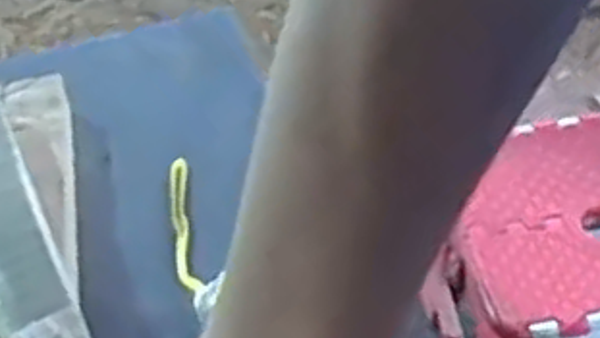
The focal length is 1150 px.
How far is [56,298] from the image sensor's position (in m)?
0.633

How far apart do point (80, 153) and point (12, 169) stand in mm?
102

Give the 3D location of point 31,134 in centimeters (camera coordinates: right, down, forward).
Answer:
(-17.9, -2.3, 76.3)

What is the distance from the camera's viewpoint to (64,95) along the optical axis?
0.788m

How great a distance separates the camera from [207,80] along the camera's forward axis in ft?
2.696

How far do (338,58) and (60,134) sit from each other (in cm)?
49.6

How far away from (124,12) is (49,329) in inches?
59.93

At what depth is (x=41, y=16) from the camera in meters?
2.067

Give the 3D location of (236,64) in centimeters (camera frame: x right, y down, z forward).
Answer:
(-4.6, -7.6, 82.8)

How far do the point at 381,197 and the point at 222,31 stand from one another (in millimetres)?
565

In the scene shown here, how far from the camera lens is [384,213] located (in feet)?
0.972

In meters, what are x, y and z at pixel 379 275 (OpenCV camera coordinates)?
(0.020, 0.027, 0.298)

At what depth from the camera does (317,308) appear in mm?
290

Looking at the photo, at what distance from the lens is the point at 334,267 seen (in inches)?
11.47

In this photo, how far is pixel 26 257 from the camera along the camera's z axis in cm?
65.7

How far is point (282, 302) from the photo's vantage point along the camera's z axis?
0.948 feet
